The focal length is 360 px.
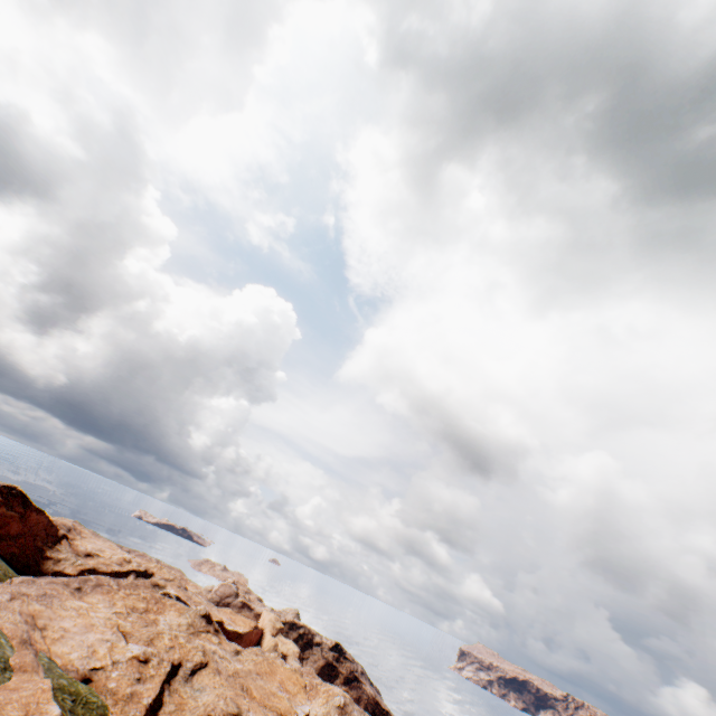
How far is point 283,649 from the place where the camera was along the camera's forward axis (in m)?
75.4

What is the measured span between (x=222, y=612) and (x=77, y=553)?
30215 mm

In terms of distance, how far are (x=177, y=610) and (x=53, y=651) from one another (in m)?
29.3

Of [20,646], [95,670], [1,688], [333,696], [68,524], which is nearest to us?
[1,688]

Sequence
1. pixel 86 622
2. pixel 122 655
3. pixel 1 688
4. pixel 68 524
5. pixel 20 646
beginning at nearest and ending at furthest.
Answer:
pixel 1 688 < pixel 20 646 < pixel 122 655 < pixel 86 622 < pixel 68 524

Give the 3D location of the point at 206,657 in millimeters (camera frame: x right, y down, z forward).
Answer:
(-17626, 34796, 41625)

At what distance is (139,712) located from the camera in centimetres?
3038

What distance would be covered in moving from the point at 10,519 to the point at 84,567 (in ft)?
51.1

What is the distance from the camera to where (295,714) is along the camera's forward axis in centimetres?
4009

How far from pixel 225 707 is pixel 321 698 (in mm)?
37226

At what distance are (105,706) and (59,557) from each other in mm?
41208

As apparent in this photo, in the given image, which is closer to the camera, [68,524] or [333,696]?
[333,696]

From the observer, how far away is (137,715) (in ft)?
98.5

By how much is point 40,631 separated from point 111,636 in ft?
23.3

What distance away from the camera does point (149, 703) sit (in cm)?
3172

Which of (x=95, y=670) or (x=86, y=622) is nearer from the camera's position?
(x=95, y=670)

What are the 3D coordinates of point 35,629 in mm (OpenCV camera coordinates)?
(-30146, 25339, 33438)

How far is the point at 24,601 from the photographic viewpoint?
35.5 metres

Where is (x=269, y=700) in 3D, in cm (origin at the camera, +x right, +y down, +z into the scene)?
(-1045, 4029, 4206)

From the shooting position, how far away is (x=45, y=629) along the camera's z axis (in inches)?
1351

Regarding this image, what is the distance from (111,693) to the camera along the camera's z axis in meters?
31.1

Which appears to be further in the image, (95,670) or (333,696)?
(333,696)

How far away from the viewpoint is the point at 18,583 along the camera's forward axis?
39.9 meters
